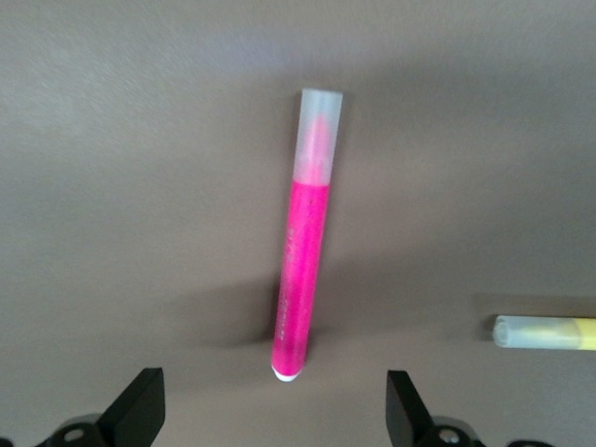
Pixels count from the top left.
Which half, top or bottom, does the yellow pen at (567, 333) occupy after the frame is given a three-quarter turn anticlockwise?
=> Bottom.
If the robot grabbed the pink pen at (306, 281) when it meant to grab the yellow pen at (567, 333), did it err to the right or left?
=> Left.
